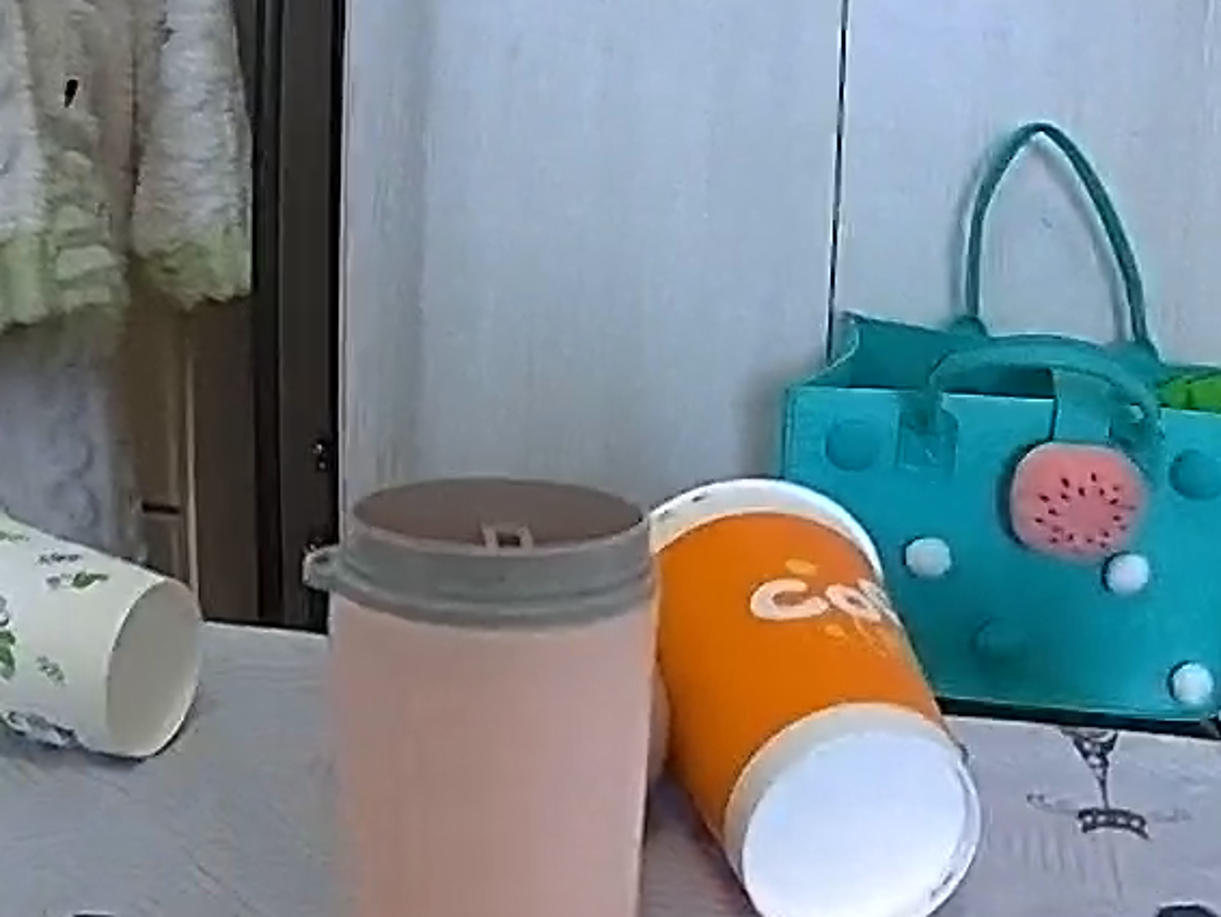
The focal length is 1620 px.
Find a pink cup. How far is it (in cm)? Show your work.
Position in the image: (499, 616)
Opposite edges: (340, 795), (645, 764)
Span in pixels = sqrt((645 - 340)**2 + (795 - 764)**2) = 307 px
Actual span ~ 5.7 cm
Depth = focal length * actual span / span in pixels = 1620 * 5.7 / 307 = 30.1 cm
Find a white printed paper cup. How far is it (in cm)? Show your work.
Position in the image: (31, 635)
Opposite edges: (5, 736), (70, 541)
Span in pixels = sqrt((70 - 5)**2 + (736 - 541)**2) = 206 px
Actual span ~ 5.8 cm
Depth = focal length * actual span / span in pixels = 1620 * 5.8 / 206 = 45.6 cm
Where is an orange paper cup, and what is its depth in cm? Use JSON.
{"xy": [822, 762], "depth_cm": 35.8}
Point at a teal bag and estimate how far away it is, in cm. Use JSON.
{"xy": [1062, 510], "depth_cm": 89.6}
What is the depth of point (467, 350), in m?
1.126
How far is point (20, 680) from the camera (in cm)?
42.3
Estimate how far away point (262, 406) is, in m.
1.160
